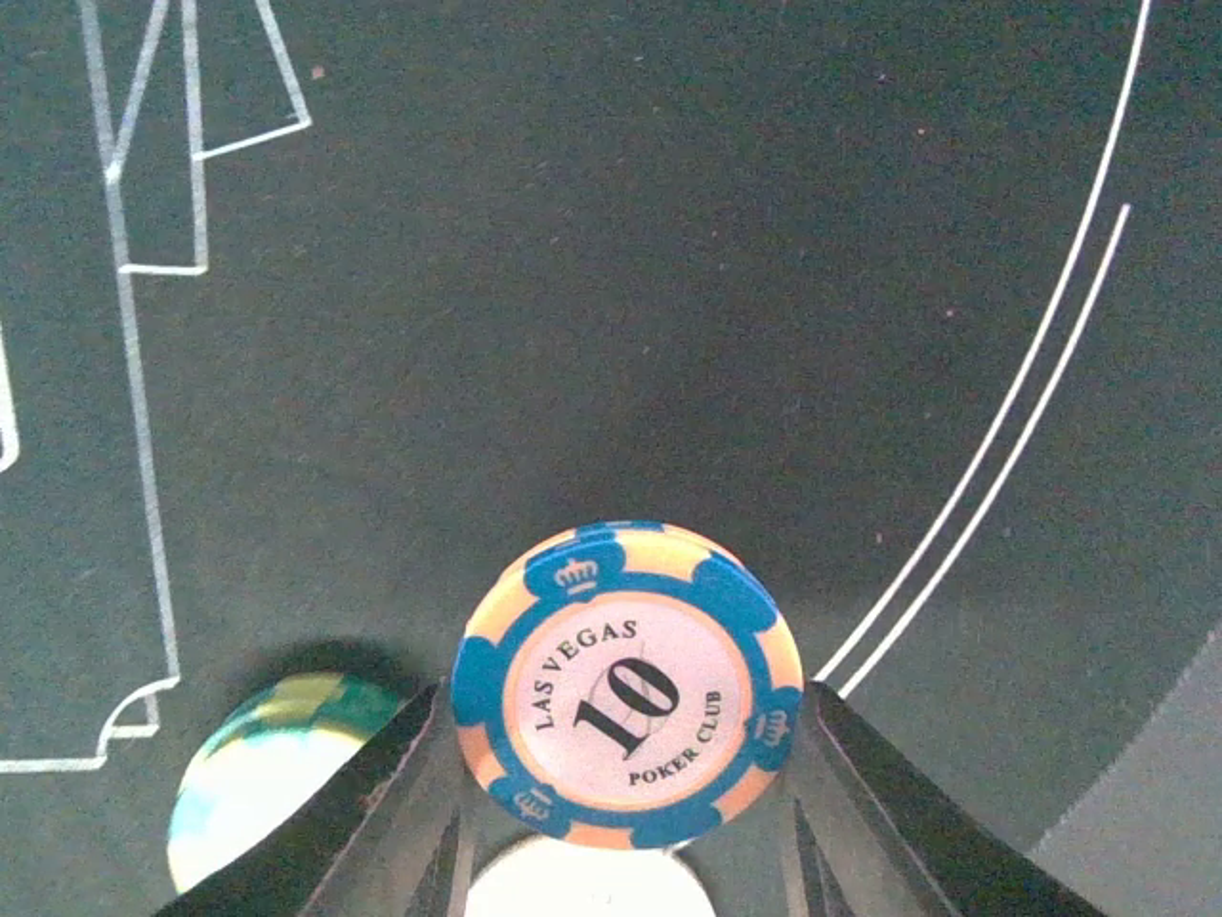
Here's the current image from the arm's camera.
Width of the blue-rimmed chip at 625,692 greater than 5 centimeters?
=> no
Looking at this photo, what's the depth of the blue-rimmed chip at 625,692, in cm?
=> roughly 8.4 centimeters
